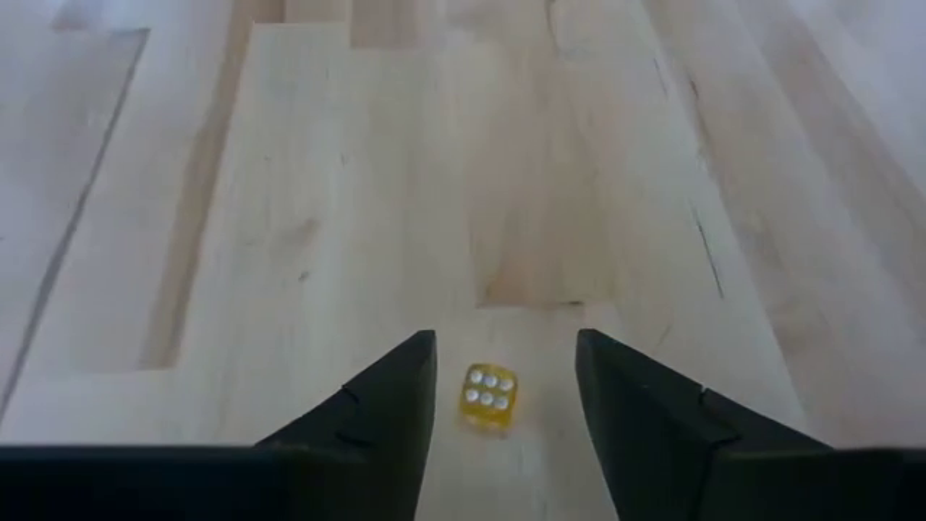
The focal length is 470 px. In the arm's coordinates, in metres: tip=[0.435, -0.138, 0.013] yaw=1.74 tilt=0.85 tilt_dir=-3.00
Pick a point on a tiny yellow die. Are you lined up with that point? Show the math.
Tiny yellow die: pixel (489, 384)
Where the gripper would land if lowered vertically: (500, 377)
Gap right in the picture ≈ -0.002 m
Gap up in the picture ≈ -0.003 m
Picture right, in the arm's axes = (cos(yaw), sin(yaw)) = (cos(1.74), sin(1.74)) = (-0.168, 0.986)
Picture up, in the arm's axes = (-sin(yaw), cos(yaw)) = (-0.986, -0.168)
Move = gap right × picture right + gap up × picture up = -0.002 × (-0.168, 0.986) + (-0.003) × (-0.986, -0.168) = (0.003, -0.001) m
New position = tip + move = (0.435, -0.138) + (0.003, -0.001) = (0.438, -0.139) m
Length of the move = √(0.003² + (-0.001)²) = 0.003 m
Lined up (within 0.02 m)? 0.003 < 0.02, so yes
